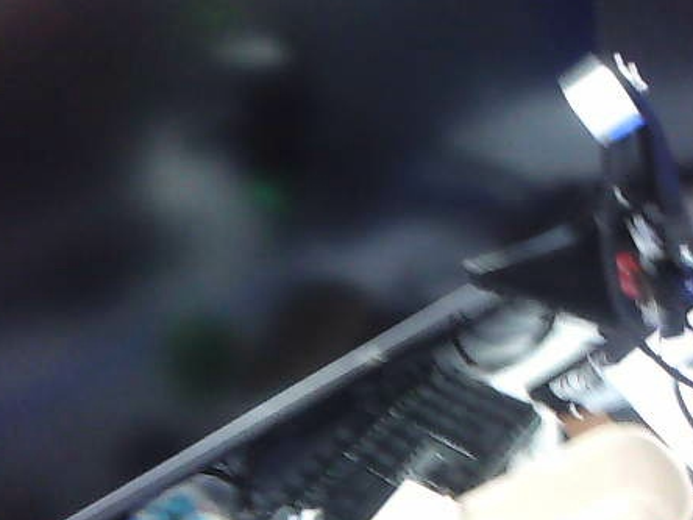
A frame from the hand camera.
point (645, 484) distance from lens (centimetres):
53
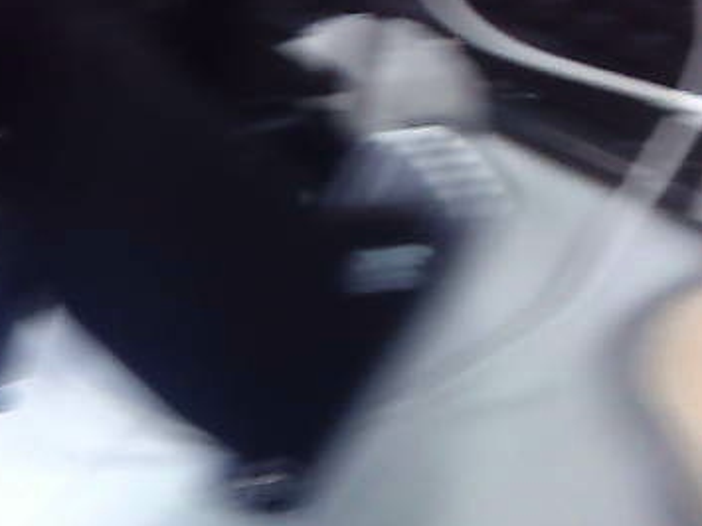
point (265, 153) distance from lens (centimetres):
14
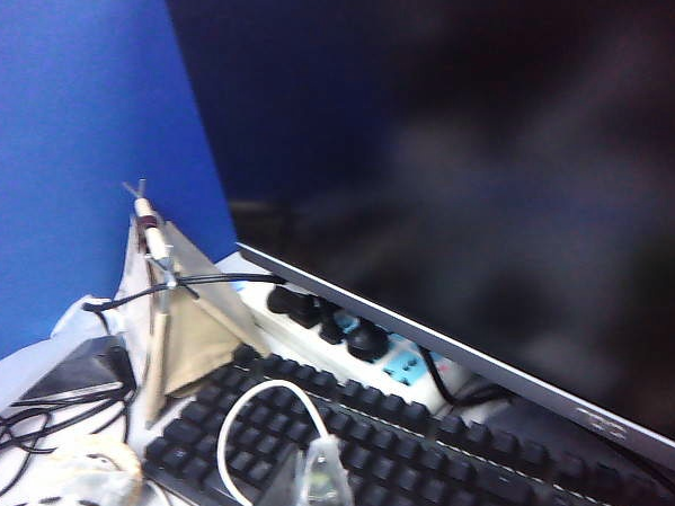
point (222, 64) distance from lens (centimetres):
34
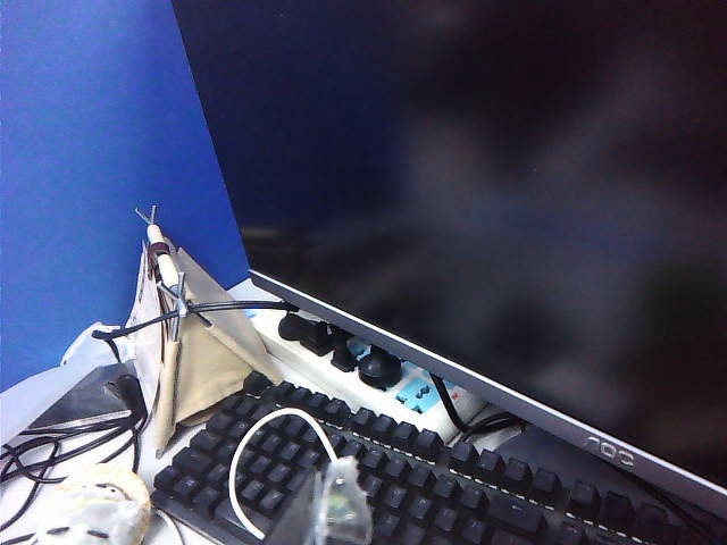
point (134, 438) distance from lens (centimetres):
49
